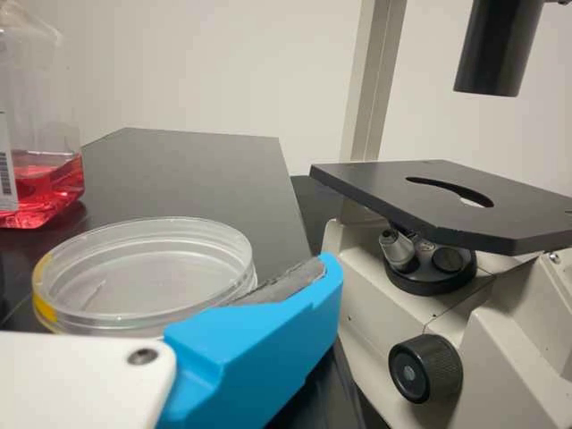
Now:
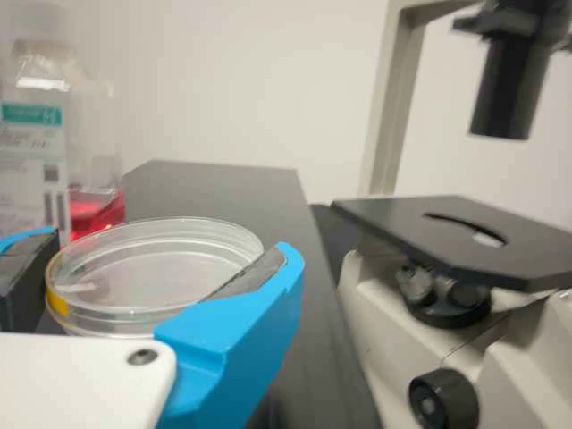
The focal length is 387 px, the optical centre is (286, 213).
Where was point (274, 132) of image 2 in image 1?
[255, 100]
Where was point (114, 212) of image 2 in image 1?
[70, 177]
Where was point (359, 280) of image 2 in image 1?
[341, 248]
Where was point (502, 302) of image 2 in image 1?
[487, 266]
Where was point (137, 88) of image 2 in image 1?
[107, 52]
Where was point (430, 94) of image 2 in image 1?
[416, 58]
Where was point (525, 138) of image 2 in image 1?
[513, 94]
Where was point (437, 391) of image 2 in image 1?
[419, 357]
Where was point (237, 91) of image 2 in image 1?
[215, 55]
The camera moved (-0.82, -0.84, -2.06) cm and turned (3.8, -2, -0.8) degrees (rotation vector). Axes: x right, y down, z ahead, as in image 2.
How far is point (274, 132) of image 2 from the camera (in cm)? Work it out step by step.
Match in image 1: (255, 100)
Lens distortion: small
With the camera's turn undone = (255, 100) rotated by (-3.8, 2, 0.8) degrees = (270, 127)
Shift in y = 127 − 132 = -5 px, too small to triangulate
Depth ≈ 100.1 cm
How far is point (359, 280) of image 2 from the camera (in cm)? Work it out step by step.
Match in image 1: (341, 248)
Lens distortion: small
With the camera's turn undone = (341, 248) rotated by (-3.8, 2, 0.8) degrees = (355, 275)
Shift in y = 275 − 280 = -5 px, too small to triangulate
Depth ≈ 41.9 cm
